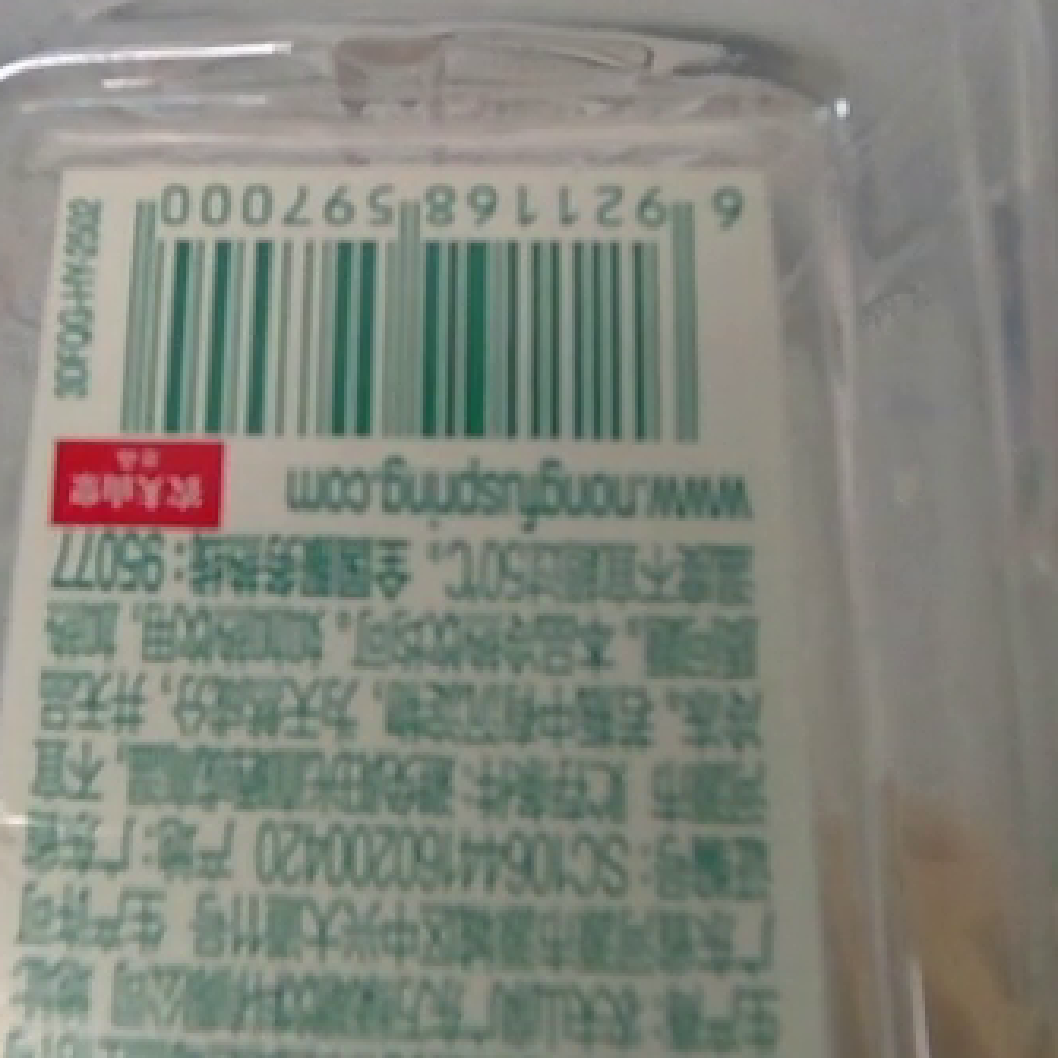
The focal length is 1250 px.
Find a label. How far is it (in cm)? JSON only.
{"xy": [399, 806], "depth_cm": 6.6}
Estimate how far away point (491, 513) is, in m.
0.071
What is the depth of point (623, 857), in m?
0.065
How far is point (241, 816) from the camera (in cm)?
6.6
